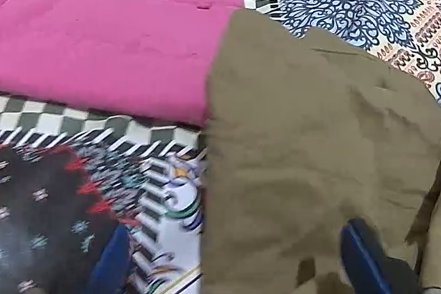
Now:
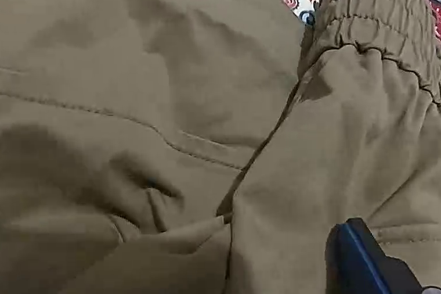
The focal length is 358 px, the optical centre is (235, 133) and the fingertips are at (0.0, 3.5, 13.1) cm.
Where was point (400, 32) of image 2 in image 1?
out of view
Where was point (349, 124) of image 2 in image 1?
out of view
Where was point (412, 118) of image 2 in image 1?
out of view
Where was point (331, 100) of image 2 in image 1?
out of view
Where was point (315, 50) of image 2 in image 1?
out of view
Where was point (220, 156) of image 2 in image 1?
[404, 201]
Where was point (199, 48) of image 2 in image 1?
[388, 132]
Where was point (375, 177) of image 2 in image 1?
out of view
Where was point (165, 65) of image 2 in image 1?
[371, 145]
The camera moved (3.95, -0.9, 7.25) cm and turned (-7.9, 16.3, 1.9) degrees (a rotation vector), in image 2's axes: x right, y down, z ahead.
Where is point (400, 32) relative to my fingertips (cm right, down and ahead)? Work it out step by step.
In image 1: out of view, so can't triangulate
Estimated depth ≈ 15.6 cm
Right of the camera ≈ 8.0 cm
Down from the camera ≈ -4.9 cm
From the fingertips = (right, down, depth) - fingertips = (8.0, -4.9, 15.6) - (0.0, 3.5, 13.1) = (8.0, -8.4, 2.5) cm
Between the fingers? no
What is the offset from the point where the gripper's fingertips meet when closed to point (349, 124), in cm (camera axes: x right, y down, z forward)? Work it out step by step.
In image 1: out of view, so can't triangulate
Estimated depth ≈ 12.9 cm
Right of the camera = (x - centre x) · depth / focal length = (349 - 235) · 12.9 / 358 = 4.1 cm
Down from the camera = (y - centre y) · depth / focal length = (124 - 133) · 12.9 / 358 = -0.3 cm
From the fingertips = (right, down, depth) - fingertips = (4.1, -0.3, 12.9) - (0.0, 3.5, 13.1) = (4.1, -3.8, -0.2) cm
Between the fingers? no
